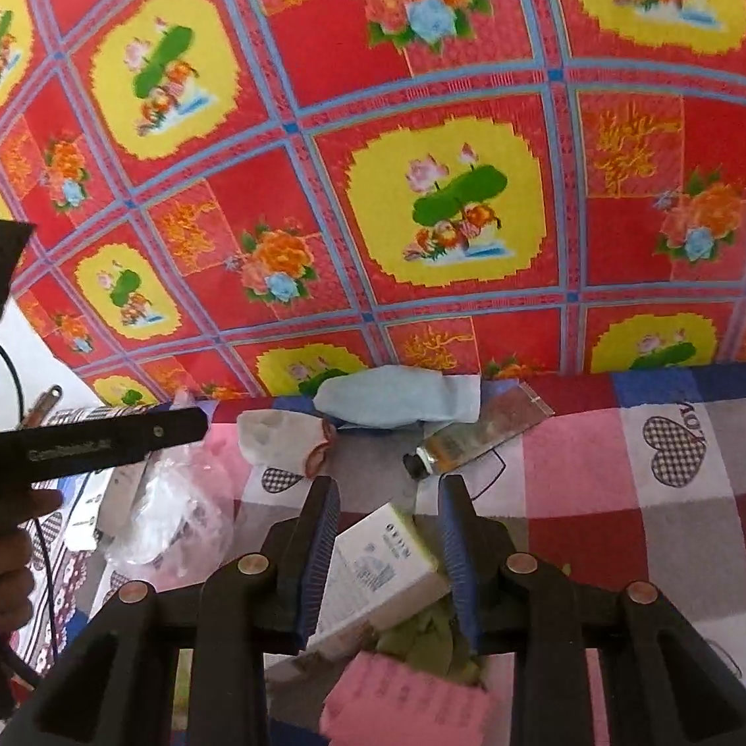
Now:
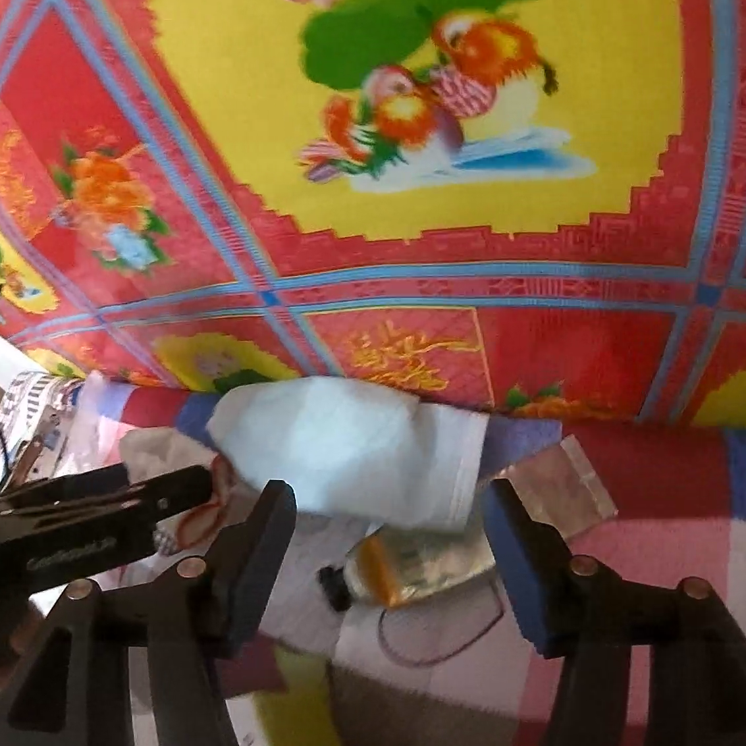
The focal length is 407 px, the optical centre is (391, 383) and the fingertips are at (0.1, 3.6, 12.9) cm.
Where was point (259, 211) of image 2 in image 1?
[377, 272]
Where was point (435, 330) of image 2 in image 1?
[452, 330]
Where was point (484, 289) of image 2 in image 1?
[475, 306]
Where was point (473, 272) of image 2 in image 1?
[470, 298]
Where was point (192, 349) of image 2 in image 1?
[292, 359]
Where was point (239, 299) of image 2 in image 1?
[348, 319]
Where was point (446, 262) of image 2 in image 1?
[459, 295]
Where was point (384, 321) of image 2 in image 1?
[427, 327]
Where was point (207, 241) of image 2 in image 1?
[339, 286]
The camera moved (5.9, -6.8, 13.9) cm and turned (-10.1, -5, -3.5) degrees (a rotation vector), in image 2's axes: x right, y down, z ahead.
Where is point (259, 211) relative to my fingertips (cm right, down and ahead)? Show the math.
Match in image 1: (377, 272)
Lens distortion: too large to triangulate
Estimated depth ≈ 11.0 cm
Right of the camera ≈ -4.0 cm
Down from the camera ≈ -5.2 cm
Offset = (right, down, depth) - fingertips = (-4.0, -5.2, 11.0) - (0.1, 3.6, 12.9) = (-4.1, -8.8, -1.9) cm
Between the fingers? no
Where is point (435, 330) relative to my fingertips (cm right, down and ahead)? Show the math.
Match in image 1: (452, 330)
Lens distortion: small
Without the rotation = (452, 330) rotated by (10.1, 5, 3.5) degrees = (498, 258)
Shift in y = 258 - 330 = -72 px
Pixels from centre = 258 - 383 = -125 px
Depth = (focal length · move down - pixels from centre · move ahead) / shift = (407 · (-6.8) - (-125) · 13.9) / (-72) = (-2767.6 - (-1737.5)) / (-72) = -1030.1 / (-72) = 14.3 cm
Right of the camera = (x - centre x) · depth / focal length = (435 - 391) · 14.3 / 407 = 1.5 cm
Down from the camera = (y - centre y) · depth / focal length = (330 - 383) · 14.3 / 407 = -1.9 cm
Offset = (right, down, depth) - fingertips = (1.5, -1.9, 14.3) - (0.1, 3.6, 12.9) = (1.4, -5.5, 1.4) cm
Between the fingers? no
